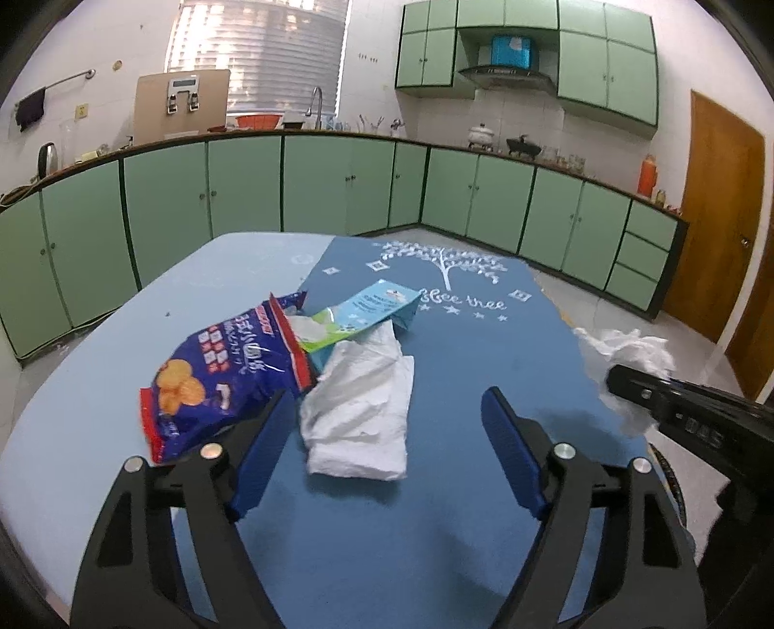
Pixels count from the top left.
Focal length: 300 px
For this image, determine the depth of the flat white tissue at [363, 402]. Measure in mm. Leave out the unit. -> 157
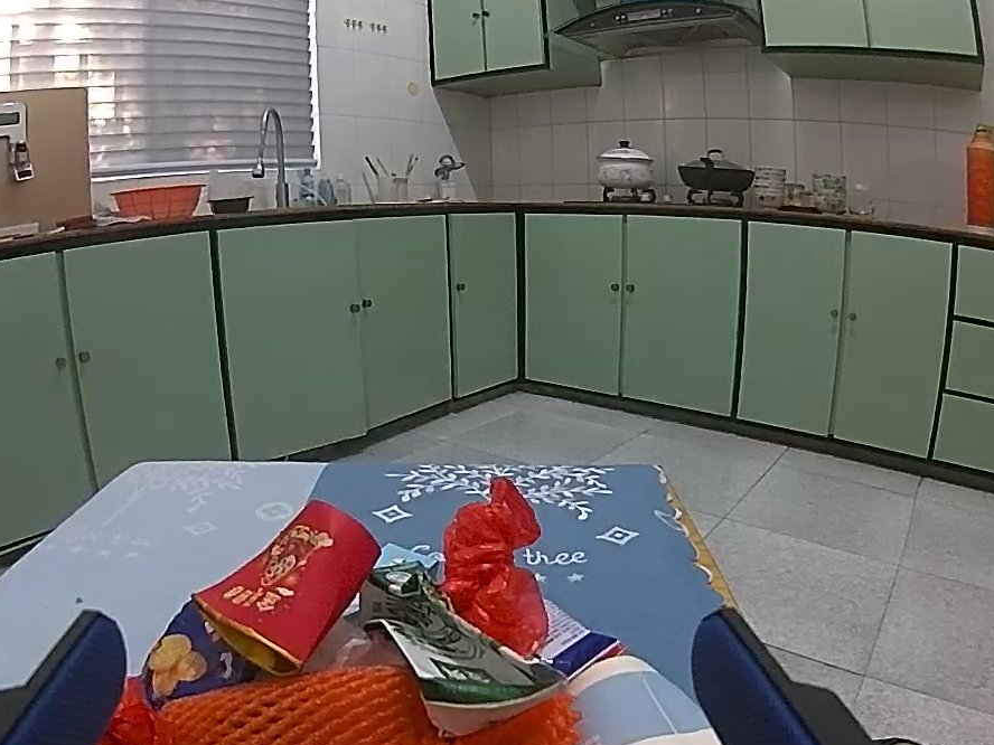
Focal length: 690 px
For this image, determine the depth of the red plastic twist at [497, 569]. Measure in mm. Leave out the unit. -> 363
